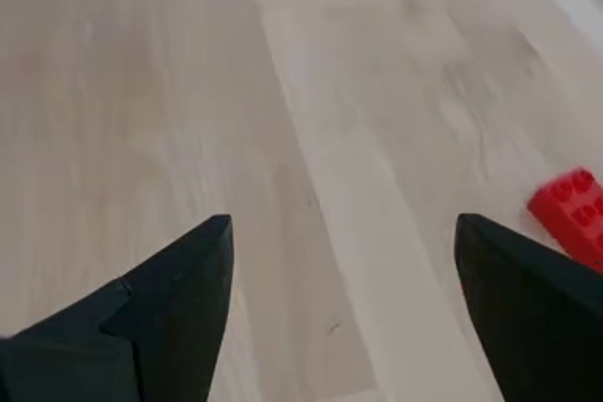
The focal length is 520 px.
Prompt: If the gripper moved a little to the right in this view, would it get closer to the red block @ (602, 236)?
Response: Yes

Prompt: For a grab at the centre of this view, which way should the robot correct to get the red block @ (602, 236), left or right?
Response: Right

